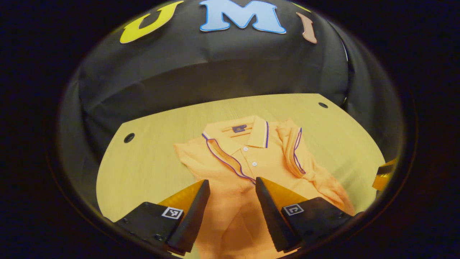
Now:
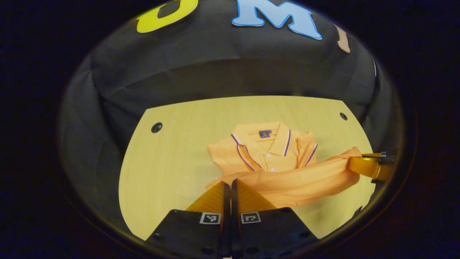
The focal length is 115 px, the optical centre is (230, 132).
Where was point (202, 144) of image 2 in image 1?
[171, 147]
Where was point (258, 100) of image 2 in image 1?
[230, 102]
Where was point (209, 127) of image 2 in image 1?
[179, 131]
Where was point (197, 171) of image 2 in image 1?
[164, 176]
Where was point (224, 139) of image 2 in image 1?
[193, 139]
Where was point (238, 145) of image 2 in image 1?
[207, 141]
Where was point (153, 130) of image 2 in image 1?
[125, 140]
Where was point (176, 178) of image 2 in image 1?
[143, 187]
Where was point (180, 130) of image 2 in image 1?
[150, 137]
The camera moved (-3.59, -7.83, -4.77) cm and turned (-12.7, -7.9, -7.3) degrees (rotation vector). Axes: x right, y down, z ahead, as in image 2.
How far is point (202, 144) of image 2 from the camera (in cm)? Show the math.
Same point in image 1: (171, 147)
Lens distortion: too large to triangulate
Depth ≈ 35.6 cm
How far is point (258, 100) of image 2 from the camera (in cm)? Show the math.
Same point in image 1: (230, 102)
Lens distortion: too large to triangulate
Depth ≈ 47.6 cm
